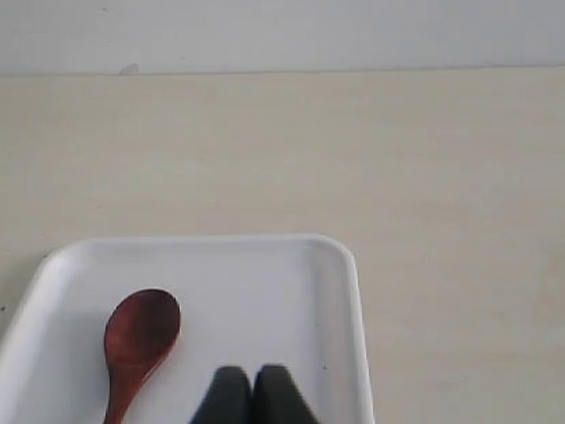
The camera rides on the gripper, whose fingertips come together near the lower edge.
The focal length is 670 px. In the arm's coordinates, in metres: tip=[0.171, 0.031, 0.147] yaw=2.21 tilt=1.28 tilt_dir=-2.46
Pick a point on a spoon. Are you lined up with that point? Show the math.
Spoon: at (128, 386)
Where the gripper would land if it went straight down: below the image
Offset right in the image ≈ -0.080 m
Offset up in the image ≈ 0.145 m
Image right, in the arm's axes = (cos(yaw), sin(yaw)) = (cos(2.21), sin(2.21)) = (-0.597, 0.803)
Image up, in the arm's axes = (-sin(yaw), cos(yaw)) = (-0.803, -0.597)
Move = offset right × image right + offset up × image up = -0.080 × (-0.597, 0.803) + 0.145 × (-0.803, -0.597) = (-0.069, -0.151) m
New position = tip + move = (0.171, 0.031) + (-0.069, -0.151) = (0.102, -0.120) m
Distance to move = √((-0.069)² + (-0.151)²) = 0.166 m
Lined up (within 0.02 m)? 0.166 ≥ 0.02, so no
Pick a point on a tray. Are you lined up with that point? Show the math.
Tray: at (338, 330)
Where the gripper would land if it went straight down: below the image
Offset right in the image ≈ 0.028 m
Offset up in the image ≈ 0.186 m
Image right, in the arm's axes = (cos(yaw), sin(yaw)) = (cos(2.21), sin(2.21)) = (-0.597, 0.803)
Image up, in the arm's axes = (-sin(yaw), cos(yaw)) = (-0.803, -0.597)
Move = offset right × image right + offset up × image up = 0.028 × (-0.597, 0.803) + 0.186 × (-0.803, -0.597) = (-0.166, -0.089) m
New position = tip + move = (0.171, 0.031) + (-0.166, -0.089) = (0.005, -0.058) m
Distance to move = √((-0.166)² + (-0.089)²) = 0.188 m
Lined up (within 0.02 m)? 0.188 ≥ 0.02, so no
